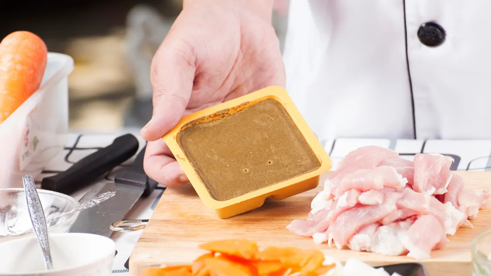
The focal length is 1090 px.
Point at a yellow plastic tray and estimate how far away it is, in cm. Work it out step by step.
Pixel: (265, 191)
Endpoints: (178, 161), (324, 150)
Apparent size = √((324 - 178)² + (161 - 150)²) = 146 px
Actual size ≈ 12.6 cm
Depth = focal length · actual size / apparent size = 1090 · 12.6 / 146 = 94.1 cm
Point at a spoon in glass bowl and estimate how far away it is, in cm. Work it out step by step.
Pixel: (85, 205)
Endpoints: (46, 221), (115, 191)
Apparent size = √((115 - 46)² + (221 - 191)²) = 75 px
Actual size ≈ 6.3 cm
Depth = focal length · actual size / apparent size = 1090 · 6.3 / 75 = 91.6 cm
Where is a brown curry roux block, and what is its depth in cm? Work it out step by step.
Pixel: (246, 148)
Endpoints: (185, 153), (308, 146)
Apparent size = √((308 - 185)² + (153 - 146)²) = 123 px
Actual size ≈ 10.7 cm
Depth = focal length · actual size / apparent size = 1090 · 10.7 / 123 = 94.8 cm
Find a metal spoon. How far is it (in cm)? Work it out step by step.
Pixel: (37, 218)
Endpoints: (27, 175), (51, 269)
Apparent size = √((51 - 27)² + (269 - 175)²) = 97 px
Actual size ≈ 7.2 cm
Depth = focal length · actual size / apparent size = 1090 · 7.2 / 97 = 80.9 cm
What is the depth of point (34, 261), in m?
0.789
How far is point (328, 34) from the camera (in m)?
1.156
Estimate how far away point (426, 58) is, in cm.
111.5
